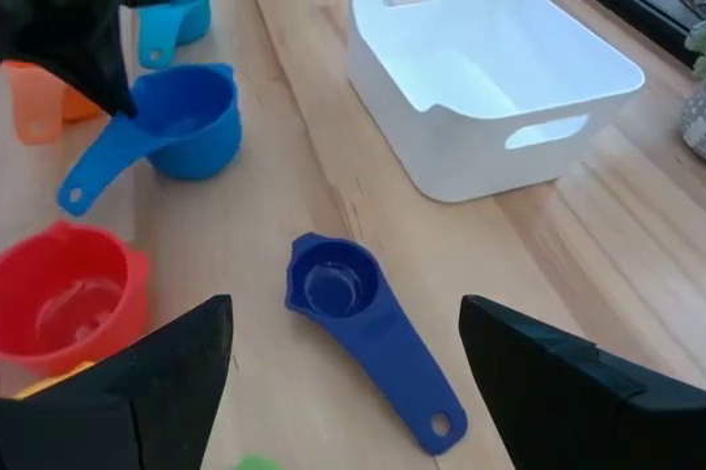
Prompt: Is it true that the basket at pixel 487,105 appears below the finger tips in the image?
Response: No.

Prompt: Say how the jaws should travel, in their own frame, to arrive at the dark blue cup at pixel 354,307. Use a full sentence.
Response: The fingertips will meet the dark blue cup at pixel 354,307 after a gripper-frame move of 1.3 cm right, 6.8 cm down and 11.9 cm forward.

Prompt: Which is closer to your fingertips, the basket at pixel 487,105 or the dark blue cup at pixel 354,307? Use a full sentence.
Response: Of the basket at pixel 487,105 and the dark blue cup at pixel 354,307, the fingers are closer to the dark blue cup.

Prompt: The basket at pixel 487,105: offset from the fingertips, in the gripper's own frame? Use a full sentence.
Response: In the gripper's own frame, the offset from the fingertips to the basket at pixel 487,105 is 14.3 cm right, 3.4 cm up and 29.8 cm forward.

